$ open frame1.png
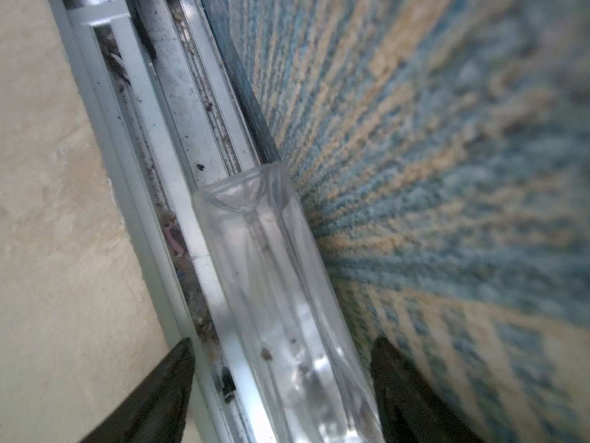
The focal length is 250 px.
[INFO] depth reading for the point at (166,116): 0.125 meters.
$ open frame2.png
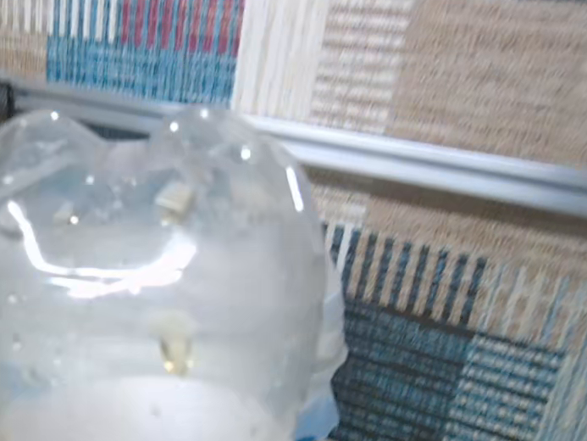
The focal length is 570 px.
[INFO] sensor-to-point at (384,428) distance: 0.587 meters.
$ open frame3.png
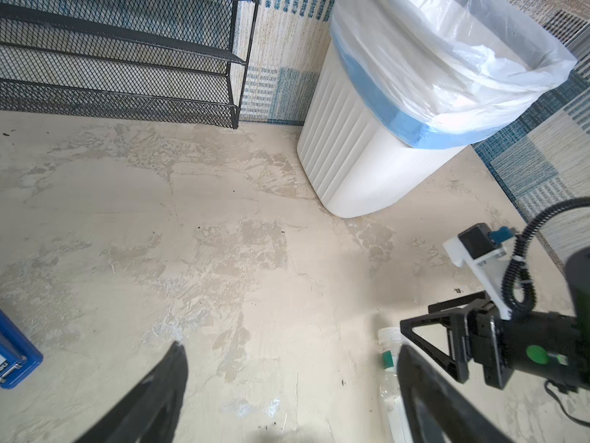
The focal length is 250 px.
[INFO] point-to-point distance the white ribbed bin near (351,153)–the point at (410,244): 0.242 meters.
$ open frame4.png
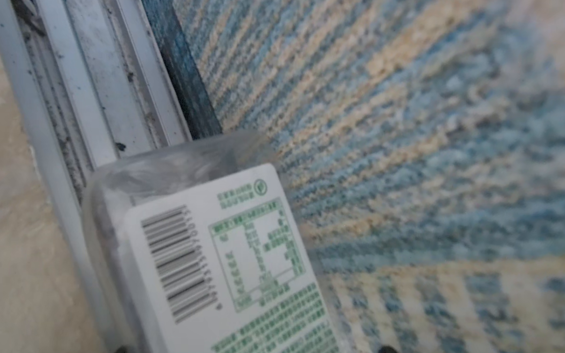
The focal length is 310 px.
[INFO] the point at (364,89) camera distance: 0.076 meters.
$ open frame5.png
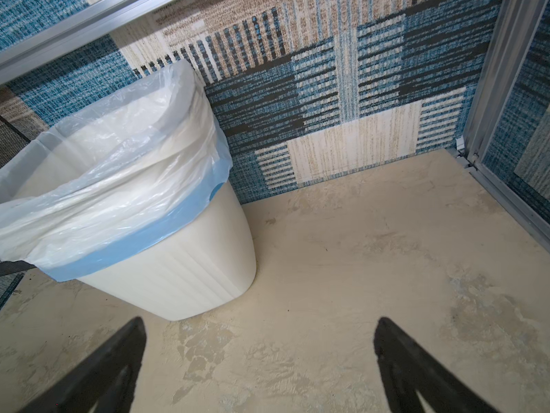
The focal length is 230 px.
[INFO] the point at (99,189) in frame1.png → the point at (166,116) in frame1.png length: 0.050 meters.
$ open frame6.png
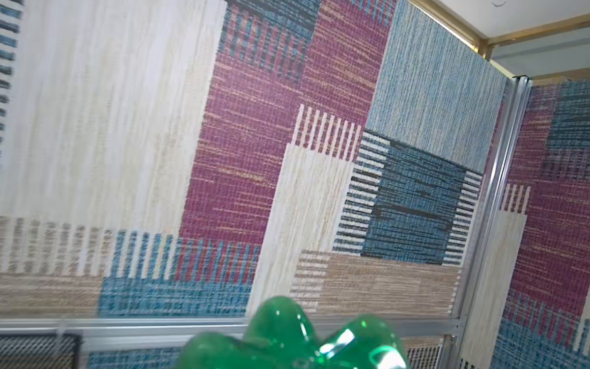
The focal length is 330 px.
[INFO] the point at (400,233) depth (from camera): 0.670 meters.
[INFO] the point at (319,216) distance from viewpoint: 0.564 meters.
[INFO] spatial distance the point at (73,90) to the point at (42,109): 0.037 meters.
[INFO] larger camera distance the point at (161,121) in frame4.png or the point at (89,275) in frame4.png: The point at (161,121) in frame4.png.
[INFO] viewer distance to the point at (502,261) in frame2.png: 0.549 meters.
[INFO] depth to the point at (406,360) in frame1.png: 0.080 meters.
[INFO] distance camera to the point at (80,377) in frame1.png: 0.086 meters.
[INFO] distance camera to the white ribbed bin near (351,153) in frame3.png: 0.359 meters.
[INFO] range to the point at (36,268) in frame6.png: 0.382 meters.
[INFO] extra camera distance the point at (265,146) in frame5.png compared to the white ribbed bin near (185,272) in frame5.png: 0.184 meters.
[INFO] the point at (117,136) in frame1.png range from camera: 0.106 meters.
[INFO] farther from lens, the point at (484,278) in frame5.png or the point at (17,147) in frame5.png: The point at (17,147) in frame5.png.
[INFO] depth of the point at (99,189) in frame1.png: 0.096 meters.
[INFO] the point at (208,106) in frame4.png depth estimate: 0.143 meters.
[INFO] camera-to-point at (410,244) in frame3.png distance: 0.494 meters.
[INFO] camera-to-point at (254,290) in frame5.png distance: 0.401 meters.
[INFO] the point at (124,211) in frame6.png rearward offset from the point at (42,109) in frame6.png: 0.055 meters.
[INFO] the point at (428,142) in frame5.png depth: 0.494 meters.
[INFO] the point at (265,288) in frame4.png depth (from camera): 0.094 meters.
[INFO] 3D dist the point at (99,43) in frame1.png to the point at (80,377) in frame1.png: 0.137 meters.
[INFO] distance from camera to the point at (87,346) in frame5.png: 0.420 meters.
